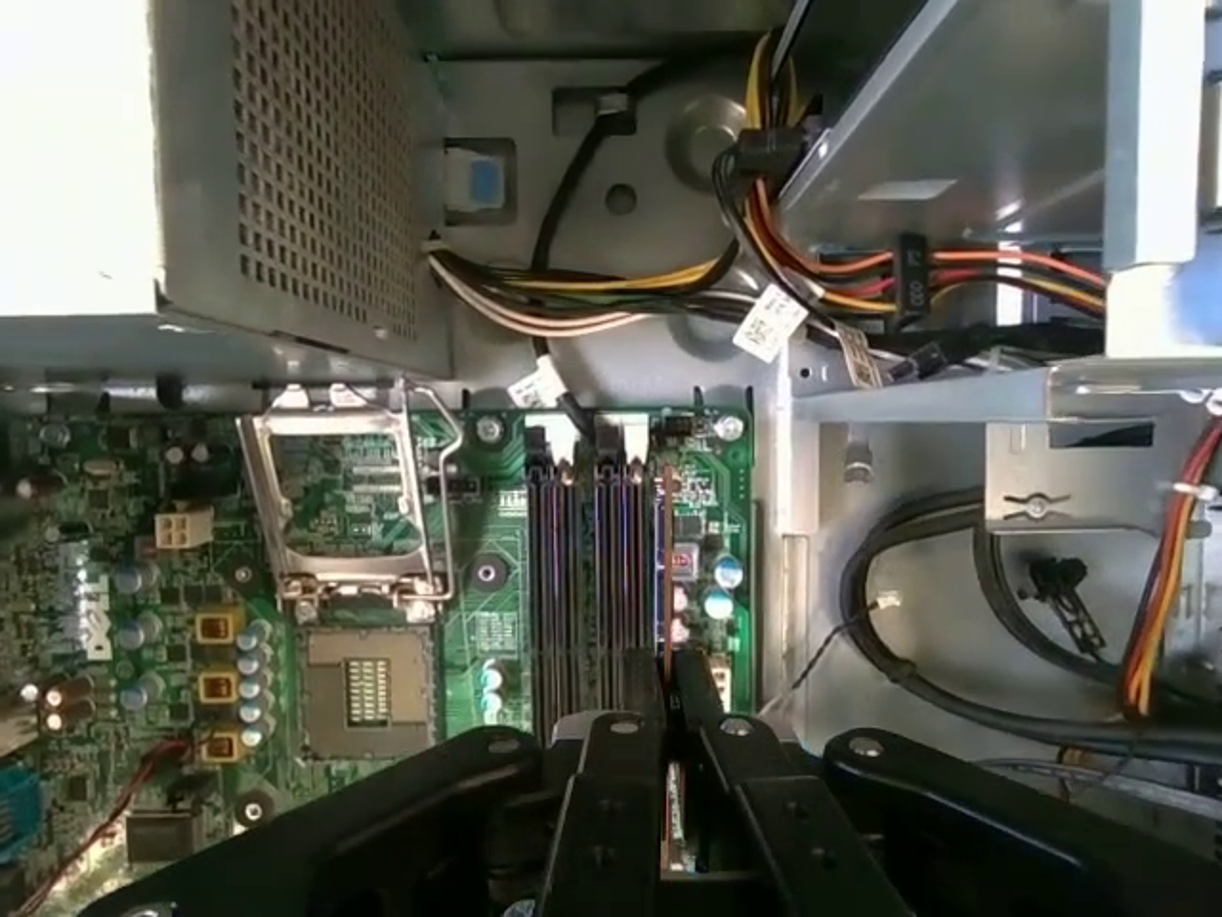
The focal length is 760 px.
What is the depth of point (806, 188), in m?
0.165
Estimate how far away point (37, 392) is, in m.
0.225
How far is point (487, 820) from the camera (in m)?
0.103
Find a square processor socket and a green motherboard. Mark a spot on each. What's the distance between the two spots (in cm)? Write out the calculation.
Square processor socket: at (367, 705), depth: about 23.0 cm
Green motherboard: at (149, 631), depth: about 22.7 cm
Difference in the image plane: about 7.0 cm
Depth difference = 23.0 - 22.7 = 0.3 cm
Total distance = sqrt(difference in the image plane^2 + depth difference^2) = sqrt(7.0^2 + 0.3^2) = 7.0 cm
